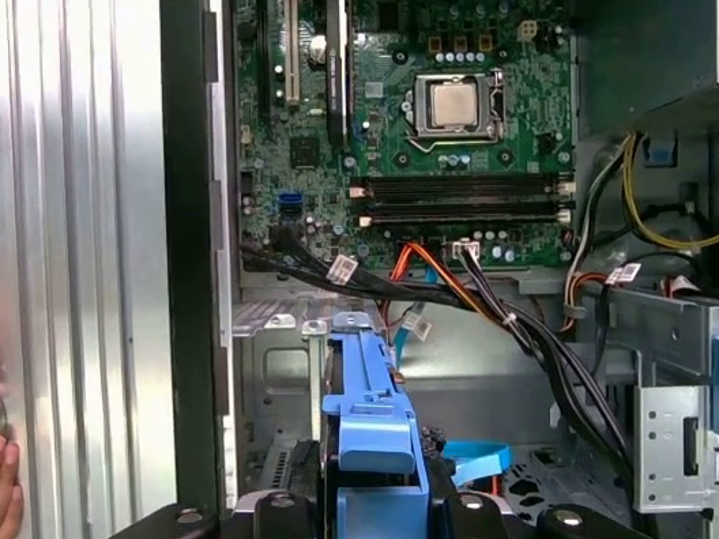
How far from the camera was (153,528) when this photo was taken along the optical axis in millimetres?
98

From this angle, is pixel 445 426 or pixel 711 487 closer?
pixel 711 487

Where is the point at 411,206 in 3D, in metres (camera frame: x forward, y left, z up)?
(0.385, -0.037, 0.045)

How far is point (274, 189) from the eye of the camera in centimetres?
38.8

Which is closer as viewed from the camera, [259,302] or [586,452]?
[259,302]

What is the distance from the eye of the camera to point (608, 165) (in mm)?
390

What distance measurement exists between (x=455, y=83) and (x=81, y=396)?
37.1 cm

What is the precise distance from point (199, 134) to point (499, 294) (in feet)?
0.866

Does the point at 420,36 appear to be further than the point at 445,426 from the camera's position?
No

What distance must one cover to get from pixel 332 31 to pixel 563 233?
21.6 centimetres

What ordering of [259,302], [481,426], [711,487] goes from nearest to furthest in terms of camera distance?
[711,487]
[259,302]
[481,426]

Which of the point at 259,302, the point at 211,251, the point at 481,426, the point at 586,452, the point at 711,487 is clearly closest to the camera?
the point at 211,251

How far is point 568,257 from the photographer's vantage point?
399mm

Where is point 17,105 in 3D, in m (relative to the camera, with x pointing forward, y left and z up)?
(0.397, 0.264, 0.126)

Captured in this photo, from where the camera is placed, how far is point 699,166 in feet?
1.344

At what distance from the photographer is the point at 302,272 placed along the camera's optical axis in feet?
1.106

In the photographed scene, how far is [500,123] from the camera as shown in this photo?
0.391m

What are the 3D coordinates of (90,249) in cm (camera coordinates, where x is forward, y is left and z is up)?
(40.5, 20.8, 1.5)

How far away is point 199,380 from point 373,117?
0.234m

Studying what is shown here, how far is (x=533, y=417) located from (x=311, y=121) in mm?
282

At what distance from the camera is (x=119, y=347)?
41.1 centimetres

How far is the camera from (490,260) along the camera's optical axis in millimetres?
400

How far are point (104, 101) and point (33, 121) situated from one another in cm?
5.7
